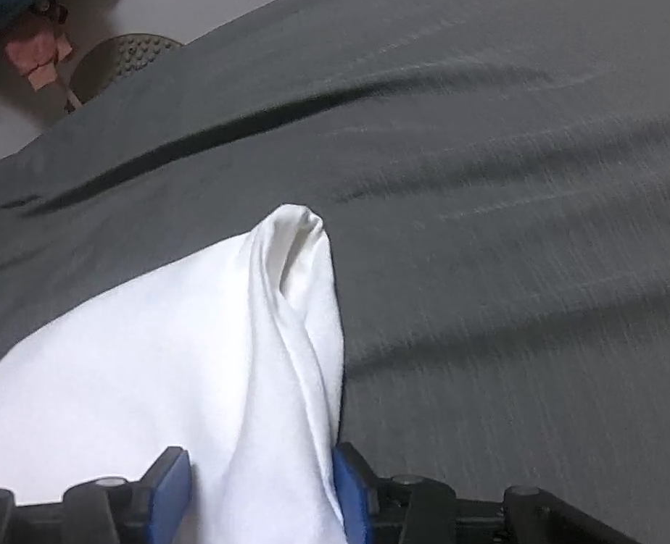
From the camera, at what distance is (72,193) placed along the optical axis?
1.243 ft

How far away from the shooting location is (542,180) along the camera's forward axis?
20.2 cm

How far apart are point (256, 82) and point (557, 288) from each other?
10.94 inches

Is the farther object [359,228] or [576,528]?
[359,228]

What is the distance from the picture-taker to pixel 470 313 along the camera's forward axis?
174 millimetres

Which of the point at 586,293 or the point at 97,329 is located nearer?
the point at 586,293

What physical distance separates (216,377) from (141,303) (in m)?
0.06

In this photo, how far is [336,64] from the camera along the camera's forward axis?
1.121 feet

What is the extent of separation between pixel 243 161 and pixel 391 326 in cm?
16.4

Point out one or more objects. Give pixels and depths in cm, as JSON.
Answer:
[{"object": "grey bedspread", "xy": [541, 155], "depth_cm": 21.2}, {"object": "garment", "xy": [120, 379], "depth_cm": 18.5}]

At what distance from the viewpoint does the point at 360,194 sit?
23.9cm

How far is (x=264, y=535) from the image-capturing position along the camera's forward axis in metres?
0.12

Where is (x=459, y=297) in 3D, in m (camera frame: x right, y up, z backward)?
(0.042, -0.008, -0.180)

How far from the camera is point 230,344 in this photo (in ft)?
0.58

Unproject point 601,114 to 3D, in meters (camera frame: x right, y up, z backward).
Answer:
(0.121, 0.073, -0.216)

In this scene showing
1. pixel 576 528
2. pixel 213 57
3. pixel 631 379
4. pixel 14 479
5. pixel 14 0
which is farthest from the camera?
pixel 14 0

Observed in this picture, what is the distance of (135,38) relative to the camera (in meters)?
1.55

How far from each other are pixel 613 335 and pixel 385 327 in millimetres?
77
